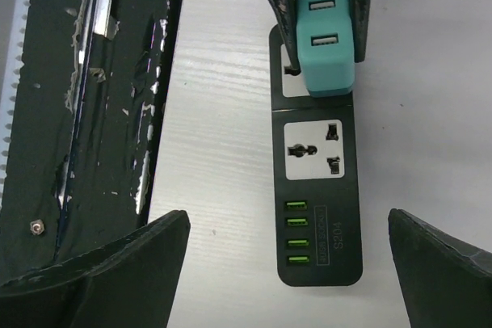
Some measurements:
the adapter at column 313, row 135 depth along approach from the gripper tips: 2.5 in
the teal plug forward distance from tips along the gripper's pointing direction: 3.0 in
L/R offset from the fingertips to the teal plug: Right: 0.7 in
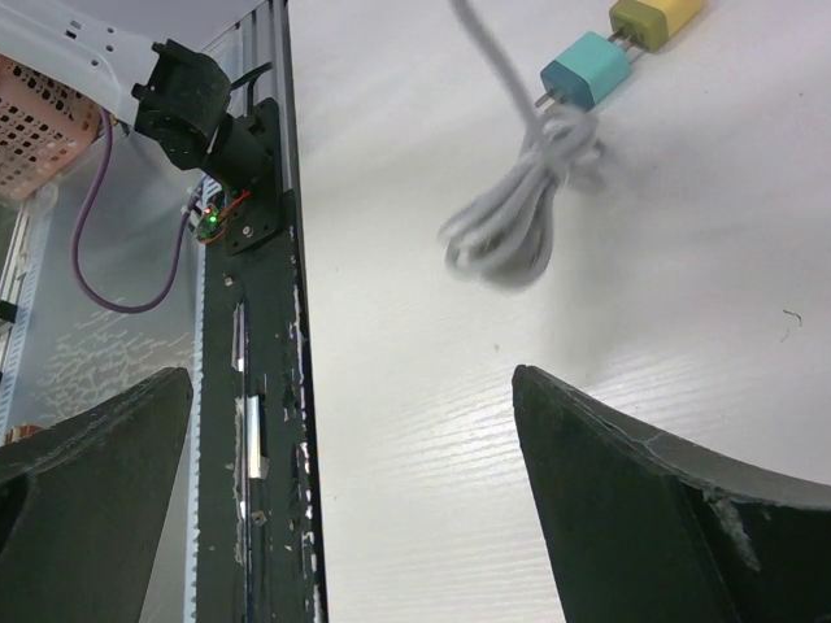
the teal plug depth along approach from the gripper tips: 11.5 in
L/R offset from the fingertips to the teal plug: Right: 6.4 in
